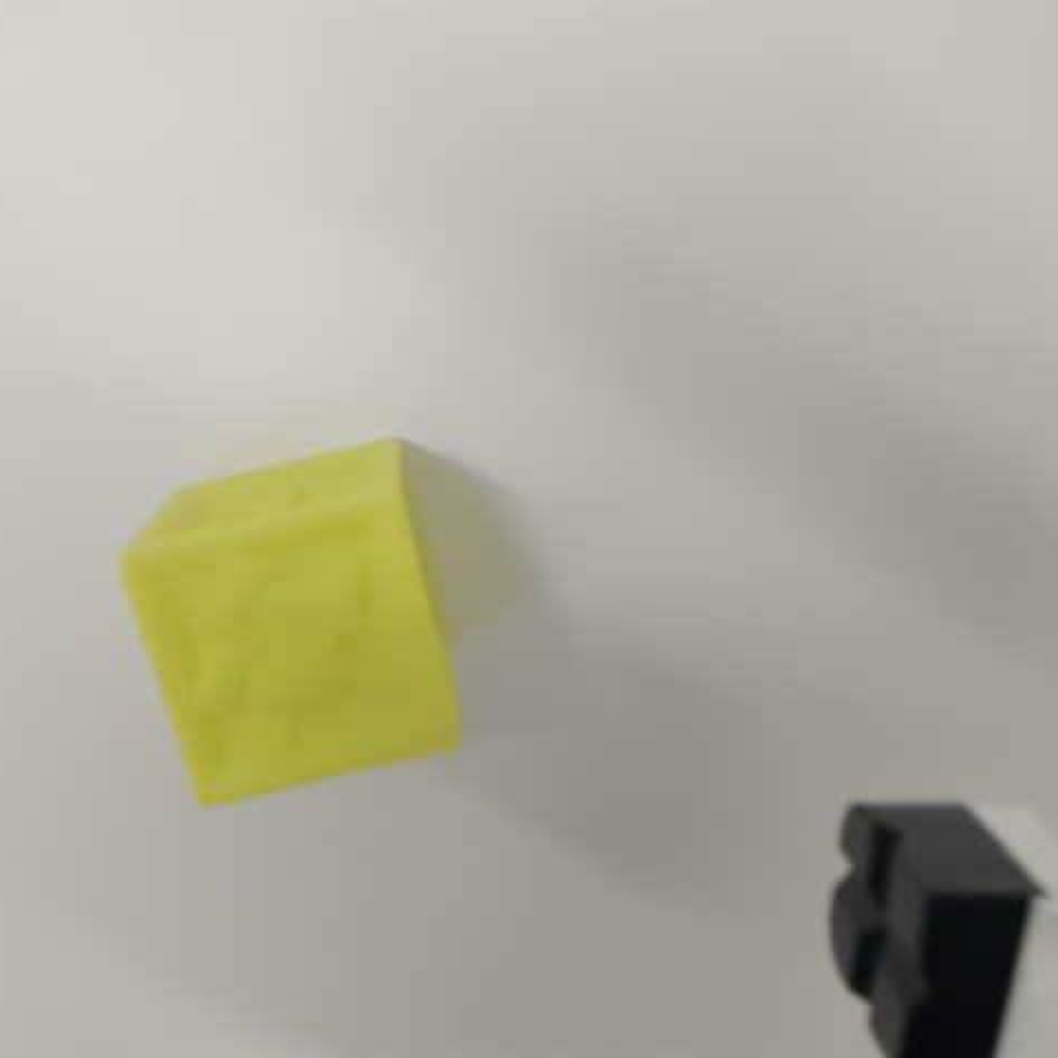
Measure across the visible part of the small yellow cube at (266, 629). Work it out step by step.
Actual span ≈ 5.3 cm
Endpoints: (151, 657), (427, 592)
Apparent span = √((427 − 151)² + (657 − 592)²) = 284 px
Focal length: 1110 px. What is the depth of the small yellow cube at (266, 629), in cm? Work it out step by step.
Depth = focal length × actual span ÷ apparent span = 1110 × 5.3 ÷ 284 = 20.7 cm
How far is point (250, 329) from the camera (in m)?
0.242
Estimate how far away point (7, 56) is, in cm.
22.8
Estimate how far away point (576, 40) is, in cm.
22.9
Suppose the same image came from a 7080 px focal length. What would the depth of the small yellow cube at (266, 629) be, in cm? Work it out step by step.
Depth = focal length × actual span ÷ apparent span = 7080 × 5.3 ÷ 284 = 132.1 cm
